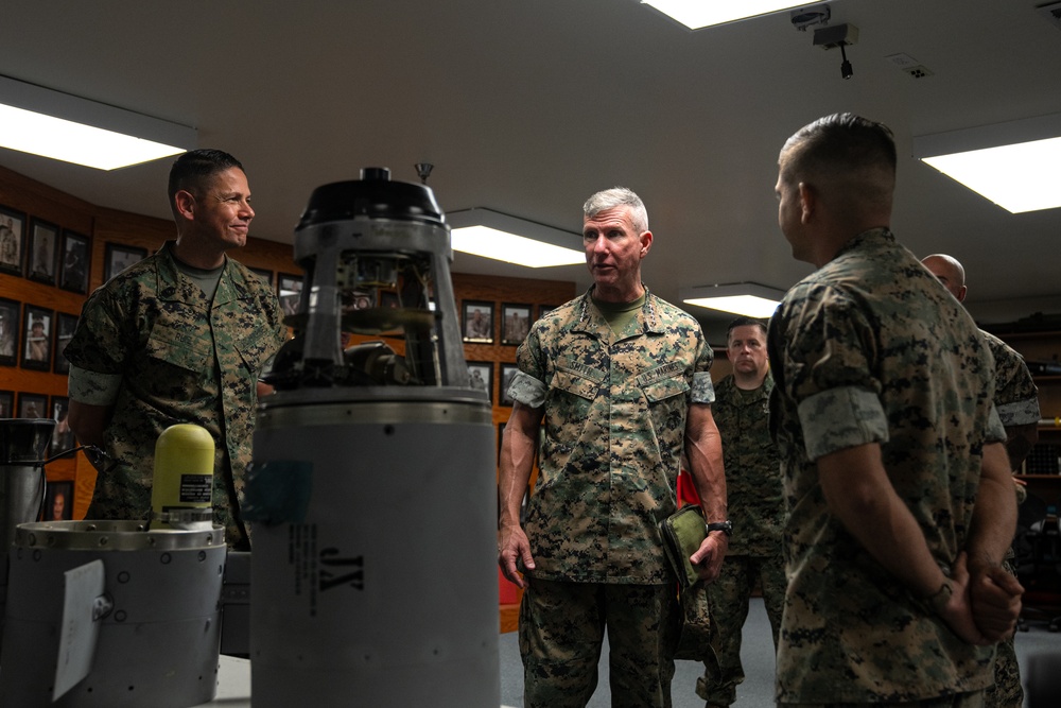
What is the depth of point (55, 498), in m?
6.320
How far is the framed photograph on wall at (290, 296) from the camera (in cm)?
774.6
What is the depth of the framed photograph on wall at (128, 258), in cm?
676.6
